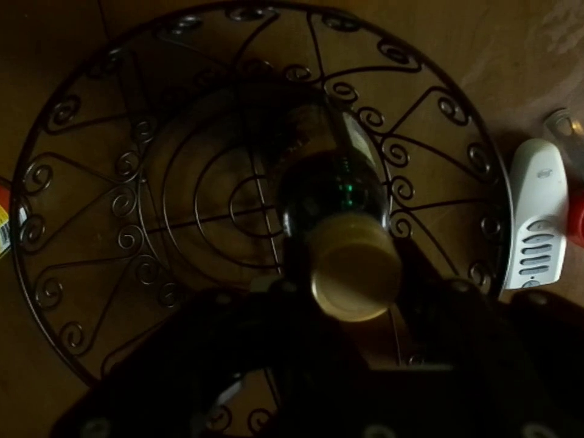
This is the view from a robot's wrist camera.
### Along the viewing direction, how far away is pixel (542, 419)? Answer in a sentence.
Pixel (542, 419) sits about 2.9in away.

### Along the viewing direction, how far away is pixel (399, 90)? Answer in a sentence.
It's roughly 13.3in from the lens.

### Give me the range from the camera to pixel (91, 204). Answer in a sentence.
I'd estimate 14.5in.

### Less than 20in from the camera: is that where pixel (94, 26) is? (yes/no)
yes

### Range to pixel (113, 134)? Tell me briefly.
Looks like 13.5in.

